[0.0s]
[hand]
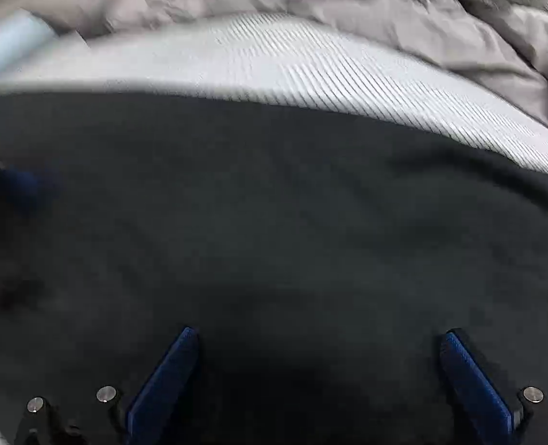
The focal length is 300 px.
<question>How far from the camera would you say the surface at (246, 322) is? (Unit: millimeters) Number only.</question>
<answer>113</answer>
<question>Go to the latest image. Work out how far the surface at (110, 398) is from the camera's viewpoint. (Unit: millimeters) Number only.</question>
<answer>64</answer>
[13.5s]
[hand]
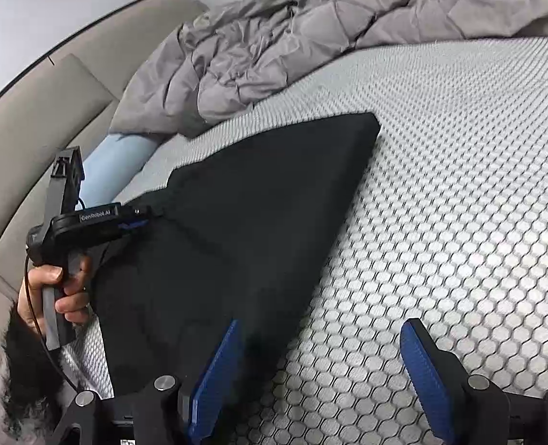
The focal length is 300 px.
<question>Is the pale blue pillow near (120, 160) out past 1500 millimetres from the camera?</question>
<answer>no</answer>
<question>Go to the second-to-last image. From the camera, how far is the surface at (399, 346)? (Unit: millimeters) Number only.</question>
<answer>102</answer>
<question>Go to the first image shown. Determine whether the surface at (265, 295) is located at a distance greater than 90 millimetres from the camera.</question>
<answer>yes</answer>
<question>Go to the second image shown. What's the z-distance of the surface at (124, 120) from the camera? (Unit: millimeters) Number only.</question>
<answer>853</answer>
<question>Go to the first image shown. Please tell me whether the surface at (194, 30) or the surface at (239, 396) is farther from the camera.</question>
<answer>surface at (194, 30)</answer>
